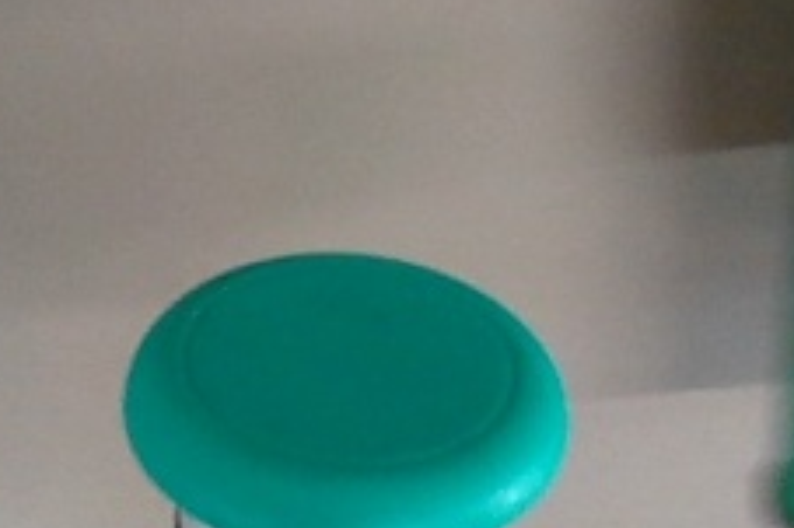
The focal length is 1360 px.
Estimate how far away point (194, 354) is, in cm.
11.6
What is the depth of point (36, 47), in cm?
27.5
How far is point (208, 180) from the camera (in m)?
0.296
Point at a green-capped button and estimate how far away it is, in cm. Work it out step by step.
Location: (337, 407)
Opposite edges: (127, 412), (564, 412)
Apparent size = 564 - 127 = 437 px
Actual size ≈ 3.7 cm
Distance = focal length × actual size / apparent size = 1360 × 3.7 / 437 = 11.5 cm
